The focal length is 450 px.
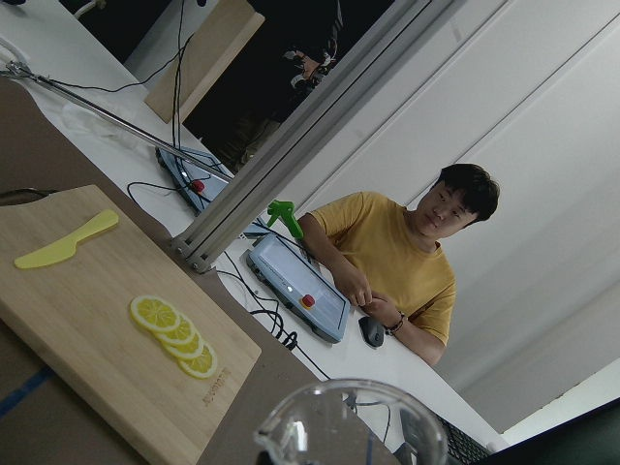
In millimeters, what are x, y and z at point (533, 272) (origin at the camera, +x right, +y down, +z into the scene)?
(1250, 235, 2520)

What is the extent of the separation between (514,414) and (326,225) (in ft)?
4.602

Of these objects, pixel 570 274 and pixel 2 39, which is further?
pixel 570 274

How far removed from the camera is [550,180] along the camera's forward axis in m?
2.376

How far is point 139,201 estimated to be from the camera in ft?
2.911

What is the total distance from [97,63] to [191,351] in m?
1.011

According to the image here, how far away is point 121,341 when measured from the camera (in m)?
0.461

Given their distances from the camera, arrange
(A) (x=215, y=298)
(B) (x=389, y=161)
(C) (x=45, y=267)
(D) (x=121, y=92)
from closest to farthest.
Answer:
(C) (x=45, y=267)
(A) (x=215, y=298)
(D) (x=121, y=92)
(B) (x=389, y=161)

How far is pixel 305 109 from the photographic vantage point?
1.892 ft

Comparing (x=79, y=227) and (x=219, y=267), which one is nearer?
(x=79, y=227)

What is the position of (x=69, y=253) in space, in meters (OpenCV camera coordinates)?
(-0.264, 0.024, 0.488)

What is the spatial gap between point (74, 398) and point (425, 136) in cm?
226.3

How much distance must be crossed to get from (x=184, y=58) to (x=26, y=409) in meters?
1.052

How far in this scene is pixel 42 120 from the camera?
65.7cm

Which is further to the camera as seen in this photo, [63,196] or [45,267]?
[63,196]

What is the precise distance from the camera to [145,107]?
1.239 metres

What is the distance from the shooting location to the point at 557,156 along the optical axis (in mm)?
2337

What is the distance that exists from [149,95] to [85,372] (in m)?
1.014

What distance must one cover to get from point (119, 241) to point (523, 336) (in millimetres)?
2282

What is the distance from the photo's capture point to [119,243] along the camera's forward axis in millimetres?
566

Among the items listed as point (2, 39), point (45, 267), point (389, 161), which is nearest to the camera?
point (45, 267)

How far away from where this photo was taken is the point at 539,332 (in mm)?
2308

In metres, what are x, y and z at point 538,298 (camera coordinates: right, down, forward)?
(1.290, 0.386, 2.544)
